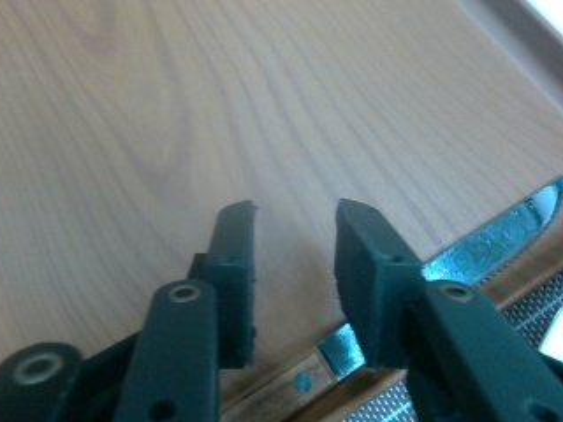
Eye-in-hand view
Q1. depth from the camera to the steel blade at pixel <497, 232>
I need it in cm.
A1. 13.6

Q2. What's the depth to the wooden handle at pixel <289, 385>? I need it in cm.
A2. 12.4

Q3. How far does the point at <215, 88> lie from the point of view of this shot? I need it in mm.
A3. 153

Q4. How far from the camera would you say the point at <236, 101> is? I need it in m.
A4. 0.151

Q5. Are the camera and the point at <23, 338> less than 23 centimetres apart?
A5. yes

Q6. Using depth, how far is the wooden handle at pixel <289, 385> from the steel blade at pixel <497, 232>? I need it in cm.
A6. 8.8

